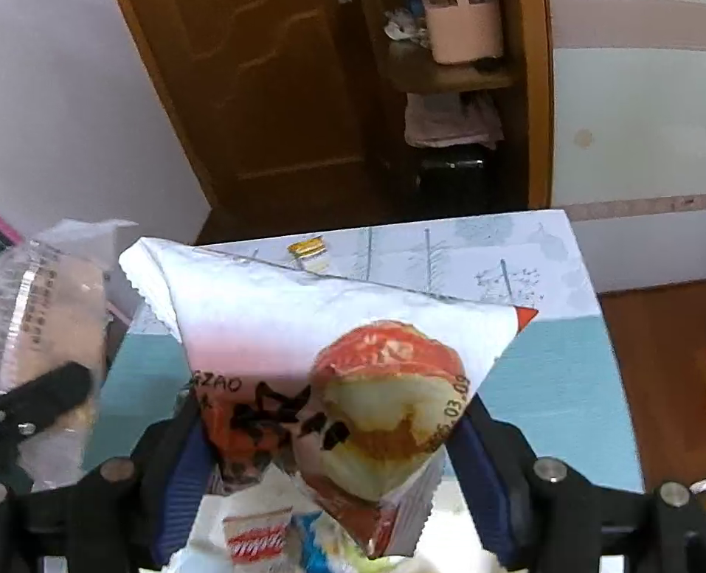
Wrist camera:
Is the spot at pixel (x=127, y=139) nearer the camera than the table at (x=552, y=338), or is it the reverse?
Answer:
the table at (x=552, y=338)
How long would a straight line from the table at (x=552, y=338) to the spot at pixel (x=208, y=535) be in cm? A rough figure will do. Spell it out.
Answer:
forty-two centimetres
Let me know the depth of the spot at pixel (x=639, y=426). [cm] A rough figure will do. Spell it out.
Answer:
ninety-five centimetres
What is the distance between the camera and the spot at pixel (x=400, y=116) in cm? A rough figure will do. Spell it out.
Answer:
one hundred forty-nine centimetres
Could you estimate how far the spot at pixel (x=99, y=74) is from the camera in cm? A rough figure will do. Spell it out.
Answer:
one hundred nineteen centimetres
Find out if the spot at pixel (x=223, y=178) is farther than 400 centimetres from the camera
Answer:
no
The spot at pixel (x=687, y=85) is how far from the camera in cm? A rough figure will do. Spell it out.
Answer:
seventy-four centimetres
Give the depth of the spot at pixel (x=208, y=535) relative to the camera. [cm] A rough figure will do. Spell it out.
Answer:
thirty-nine centimetres
